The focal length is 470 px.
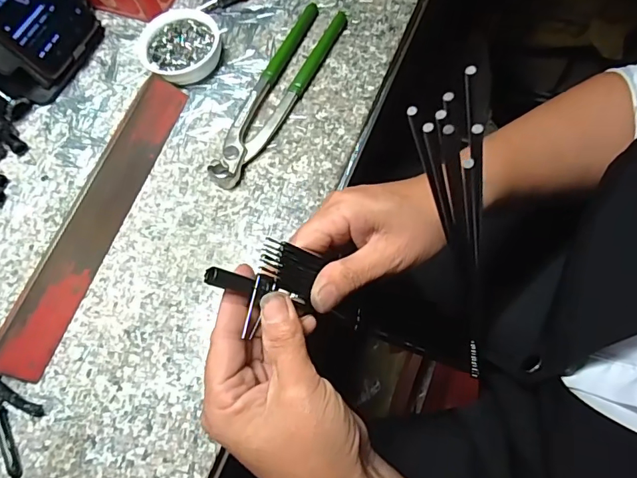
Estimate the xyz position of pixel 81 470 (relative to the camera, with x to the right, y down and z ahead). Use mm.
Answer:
(-159, 154, 324)

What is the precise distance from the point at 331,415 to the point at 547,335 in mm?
157

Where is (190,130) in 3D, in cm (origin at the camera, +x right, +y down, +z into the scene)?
(-11.3, -9.6, 42.0)

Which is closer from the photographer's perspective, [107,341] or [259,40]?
[107,341]

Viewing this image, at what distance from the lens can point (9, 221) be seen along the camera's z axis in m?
0.41

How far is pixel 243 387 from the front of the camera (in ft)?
0.81

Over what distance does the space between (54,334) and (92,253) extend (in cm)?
6.4

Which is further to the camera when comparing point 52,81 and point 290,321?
point 52,81

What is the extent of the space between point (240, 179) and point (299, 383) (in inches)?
8.12

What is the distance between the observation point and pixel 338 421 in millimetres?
229

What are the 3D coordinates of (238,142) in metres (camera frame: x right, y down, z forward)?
(-0.067, -0.080, 0.393)

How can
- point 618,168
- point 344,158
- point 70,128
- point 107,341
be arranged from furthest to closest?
point 70,128 → point 344,158 → point 107,341 → point 618,168

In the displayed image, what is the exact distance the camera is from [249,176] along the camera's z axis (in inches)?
15.51

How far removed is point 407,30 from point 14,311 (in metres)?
0.40

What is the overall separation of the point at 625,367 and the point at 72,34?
0.51 m

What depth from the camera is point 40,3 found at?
16.41 inches

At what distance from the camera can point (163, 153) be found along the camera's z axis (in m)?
0.41

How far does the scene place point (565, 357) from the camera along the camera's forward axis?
0.901ft

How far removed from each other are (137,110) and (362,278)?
258mm

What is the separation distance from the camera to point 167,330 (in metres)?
0.35

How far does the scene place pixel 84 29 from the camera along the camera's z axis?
0.45 meters

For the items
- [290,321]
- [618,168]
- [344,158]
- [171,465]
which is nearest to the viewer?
[290,321]
